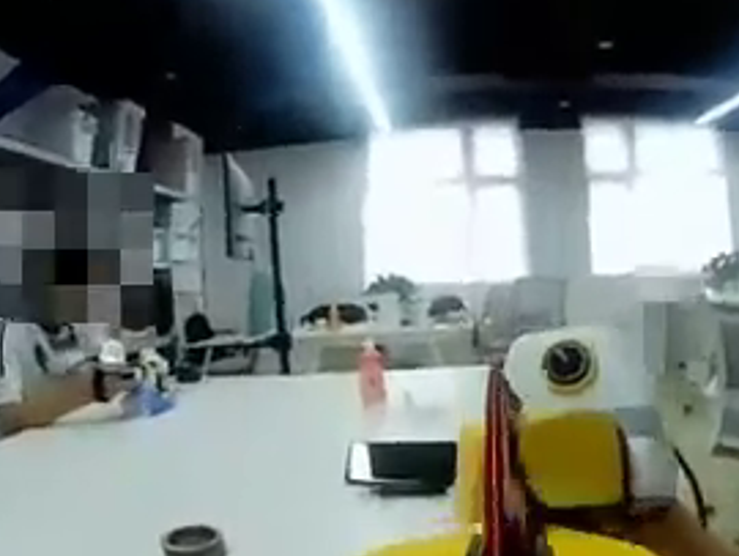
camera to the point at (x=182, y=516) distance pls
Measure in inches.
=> 29.8 inches
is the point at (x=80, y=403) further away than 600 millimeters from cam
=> yes
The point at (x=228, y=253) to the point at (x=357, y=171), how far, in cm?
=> 362.8 centimeters
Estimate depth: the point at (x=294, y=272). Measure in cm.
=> 548.7 centimeters
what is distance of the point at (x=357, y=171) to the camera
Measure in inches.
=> 215.9 inches
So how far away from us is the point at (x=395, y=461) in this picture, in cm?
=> 83.2 centimeters
